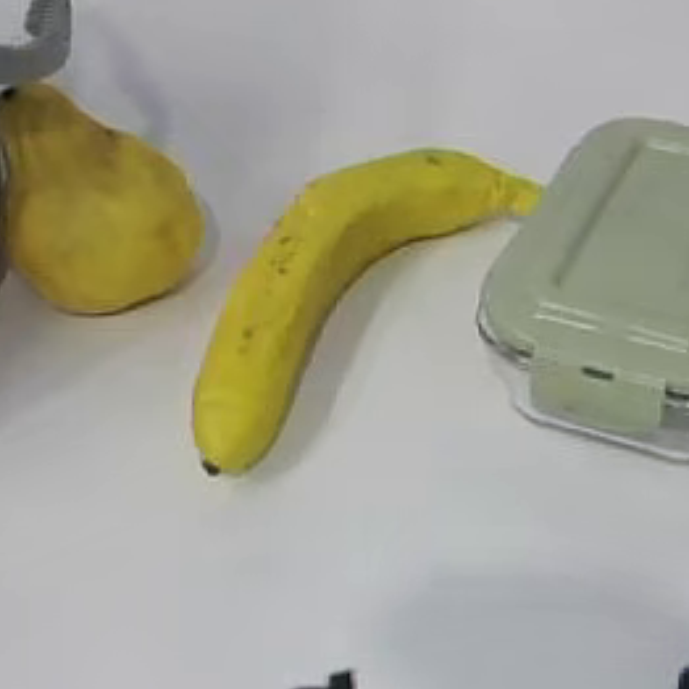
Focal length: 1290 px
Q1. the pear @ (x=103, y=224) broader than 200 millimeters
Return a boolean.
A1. False

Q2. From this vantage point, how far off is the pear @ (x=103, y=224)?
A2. Somewhere near 475 millimeters.

